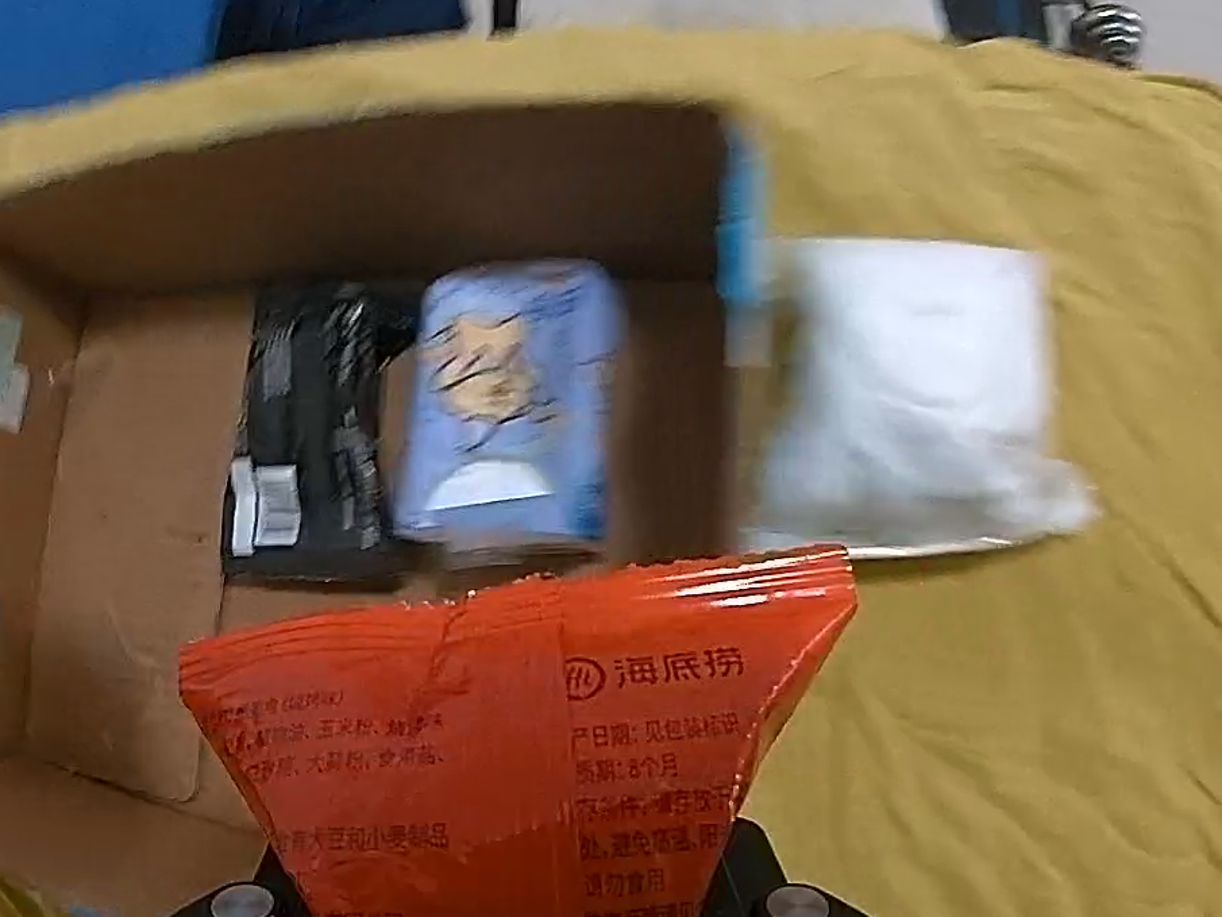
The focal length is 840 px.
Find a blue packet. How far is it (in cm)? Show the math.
Position in the image: (508, 415)
Endpoints: (494, 559), (514, 265)
Apparent span = √((514 − 494)² + (559 − 265)²) = 295 px
Real span ≈ 10.5 cm
Distance = focal length × real span ÷ apparent span = 840 × 10.5 ÷ 295 = 29.9 cm
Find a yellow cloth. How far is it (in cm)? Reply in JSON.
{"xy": [1129, 766], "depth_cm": 24.1}
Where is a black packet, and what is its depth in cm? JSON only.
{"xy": [313, 426], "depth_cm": 32.2}
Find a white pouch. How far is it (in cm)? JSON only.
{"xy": [913, 386], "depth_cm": 24.0}
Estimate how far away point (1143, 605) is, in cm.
24.9
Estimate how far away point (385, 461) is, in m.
0.33
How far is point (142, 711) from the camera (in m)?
0.35
